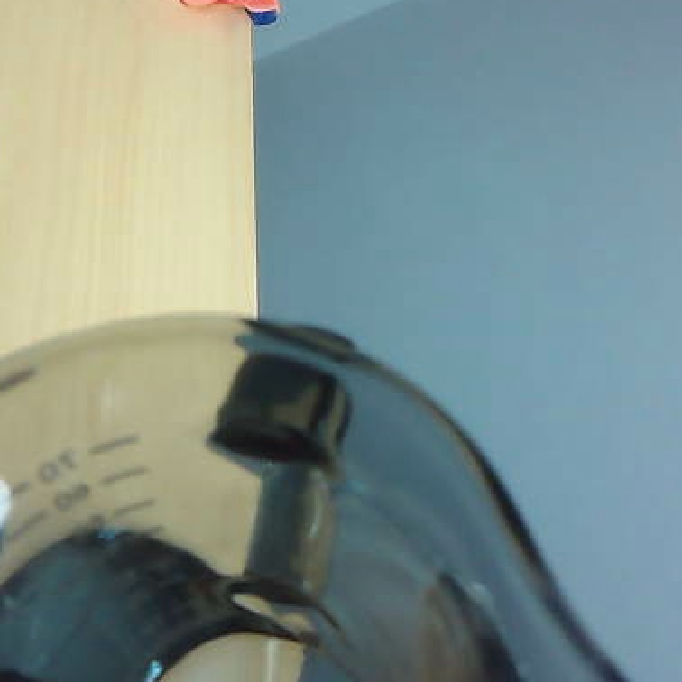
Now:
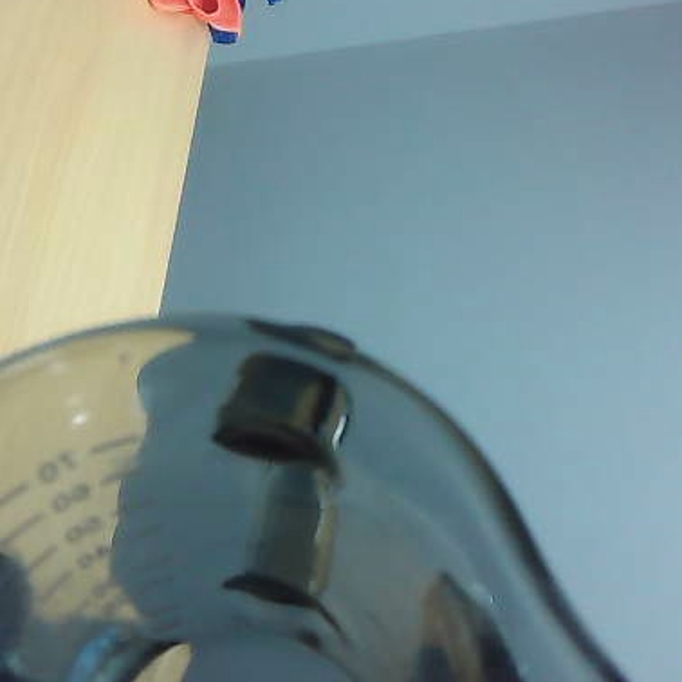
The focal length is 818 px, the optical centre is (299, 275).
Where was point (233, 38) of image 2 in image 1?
[273, 17]
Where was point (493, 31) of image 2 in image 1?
out of view
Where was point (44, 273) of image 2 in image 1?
[133, 282]
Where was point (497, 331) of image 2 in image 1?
[612, 251]
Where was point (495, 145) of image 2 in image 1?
[571, 61]
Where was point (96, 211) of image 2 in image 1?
[172, 214]
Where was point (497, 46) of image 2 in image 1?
out of view
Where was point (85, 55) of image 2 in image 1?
[129, 66]
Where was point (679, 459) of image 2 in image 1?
out of view
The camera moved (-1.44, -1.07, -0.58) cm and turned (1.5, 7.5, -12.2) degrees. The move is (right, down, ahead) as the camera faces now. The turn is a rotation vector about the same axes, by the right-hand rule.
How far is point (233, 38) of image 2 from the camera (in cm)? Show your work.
Same point in image 1: (273, 17)
Lens distortion: small
Without the rotation = (273, 17) rotated by (-1.5, -7.5, 12.2) degrees = (219, 27)
Shift in x = 219 - 233 = -14 px
Pixels from centre = 219 - 299 = -80 px
Depth = (focal length * move right - pixels from centre * move ahead) / shift = (818 * (-1.44) - (-80) * (-0.58)) / (-14) = (-1177.92 - 46.4) / (-14) = -1224.32 / (-14) = 87.5 cm
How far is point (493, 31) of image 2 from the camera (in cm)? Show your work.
Same point in image 1: out of view, so can't triangulate
Estimated depth ~ 214.9 cm
